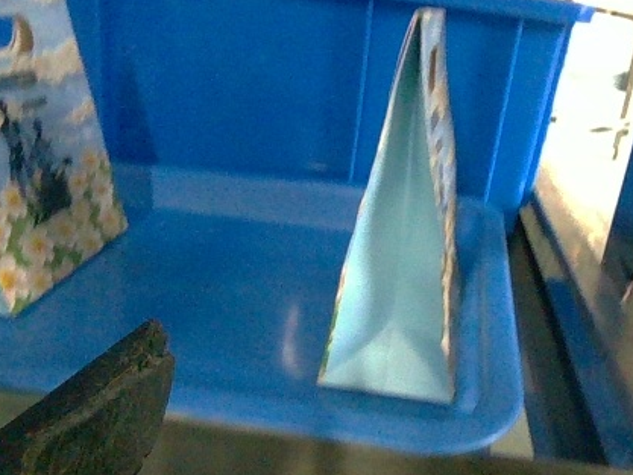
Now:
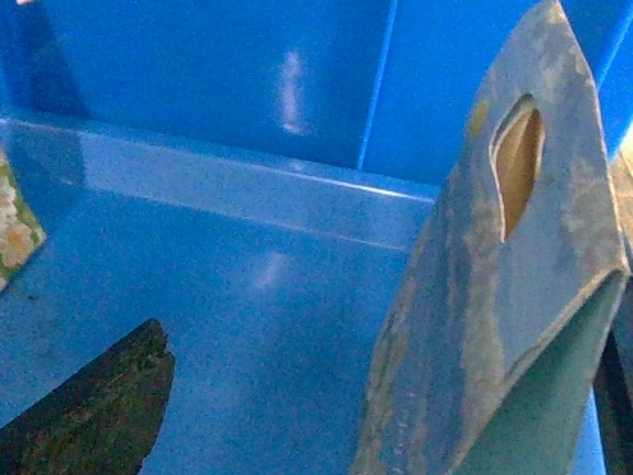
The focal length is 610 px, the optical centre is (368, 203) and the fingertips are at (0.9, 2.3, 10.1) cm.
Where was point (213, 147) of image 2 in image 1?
[249, 175]
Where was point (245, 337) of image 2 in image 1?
[268, 274]
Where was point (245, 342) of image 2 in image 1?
[268, 276]
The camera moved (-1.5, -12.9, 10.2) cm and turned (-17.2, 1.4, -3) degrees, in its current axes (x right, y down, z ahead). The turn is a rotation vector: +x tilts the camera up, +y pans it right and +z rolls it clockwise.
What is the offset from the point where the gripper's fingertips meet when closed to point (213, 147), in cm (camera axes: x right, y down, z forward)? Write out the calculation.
Match in image 1: (249, 175)
Lens distortion: small
With the camera's turn undone = (249, 175) rotated by (17.2, -1.4, 3) degrees = (232, -25)
Disparity in y = -25 - 147 = -172 px
Pixels from centre = -25 - 203 = -228 px
Depth = (focal length * move down - pixels from centre * move ahead) / disparity = (610 * (-12.9) - (-228) * 10.2) / (-172) = (-7869 - (-2325.6)) / (-172) = -5543.4 / (-172) = 32.2 cm
Right of the camera = (x - centre x) * depth / focal length = (213 - 368) * 32.2 / 610 = -8.2 cm
Down from the camera = (y - centre y) * depth / focal length = (147 - 203) * 32.2 / 610 = -3.0 cm
Offset = (right, down, depth) - fingertips = (-8.2, -3.0, 32.2) - (0.9, 2.3, 10.1) = (-9.1, -5.3, 22.1) cm
If I closed now, would that point be between the fingertips? no
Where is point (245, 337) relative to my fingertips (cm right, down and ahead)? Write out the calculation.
Match in image 1: (268, 274)
Lens distortion: small
With the camera's turn undone = (268, 274) rotated by (17.2, -1.4, 3) degrees = (252, 83)
Disparity in y = 83 - 337 = -254 px
Pixels from centre = 83 - 203 = -120 px
Depth = (focal length * move down - pixels from centre * move ahead) / disparity = (610 * (-12.9) - (-120) * 10.2) / (-254) = (-7869 - (-1224)) / (-254) = -6645 / (-254) = 26.2 cm
Right of the camera = (x - centre x) * depth / focal length = (245 - 368) * 26.2 / 610 = -5.3 cm
Down from the camera = (y - centre y) * depth / focal length = (337 - 203) * 26.2 / 610 = 5.8 cm
Offset = (right, down, depth) - fingertips = (-5.3, 5.8, 26.2) - (0.9, 2.3, 10.1) = (-6.2, 3.5, 16.1) cm
If I closed now, would that point be between the fingertips? no
